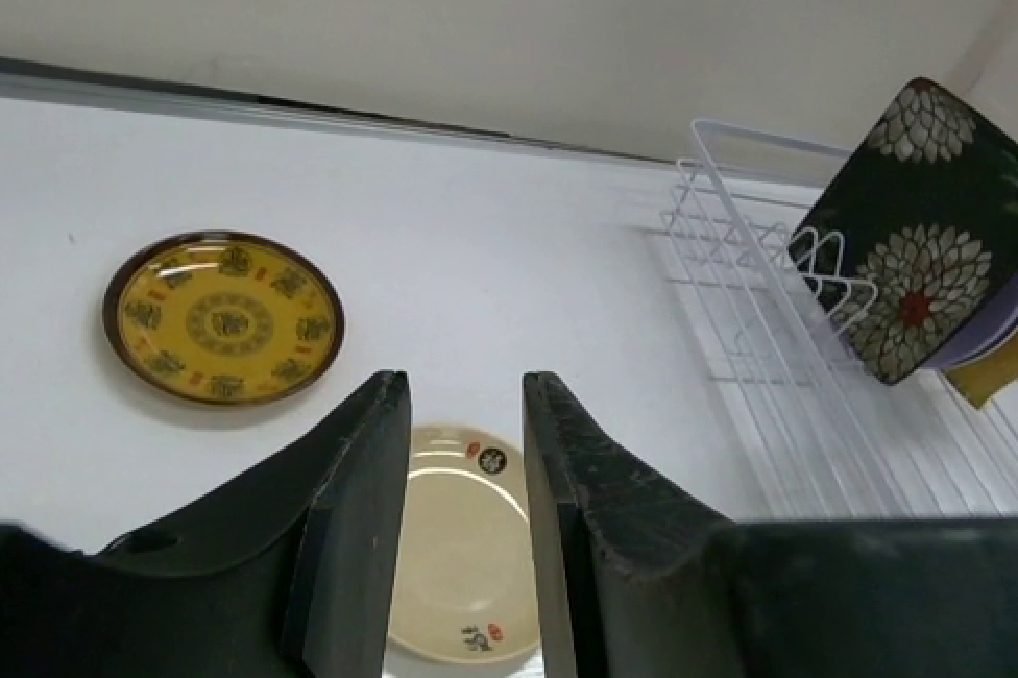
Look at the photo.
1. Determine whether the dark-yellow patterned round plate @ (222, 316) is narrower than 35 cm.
yes
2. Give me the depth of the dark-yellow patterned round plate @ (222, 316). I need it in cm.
~51.8 cm
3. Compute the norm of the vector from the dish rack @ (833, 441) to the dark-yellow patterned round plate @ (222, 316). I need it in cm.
~47.1 cm
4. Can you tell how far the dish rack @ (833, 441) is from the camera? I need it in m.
~0.645 m
